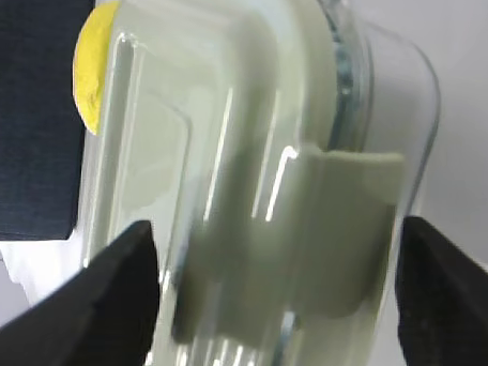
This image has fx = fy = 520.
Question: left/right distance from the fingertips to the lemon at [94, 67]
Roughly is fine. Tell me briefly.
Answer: Laterally, the lemon at [94, 67] lies away from the gripper tips by 8 cm left.

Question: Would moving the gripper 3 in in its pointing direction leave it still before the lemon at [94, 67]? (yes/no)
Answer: yes

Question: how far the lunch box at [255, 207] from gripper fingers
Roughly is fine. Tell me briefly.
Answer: Straight-line range from the fingertips to the lunch box at [255, 207]: 2 cm.

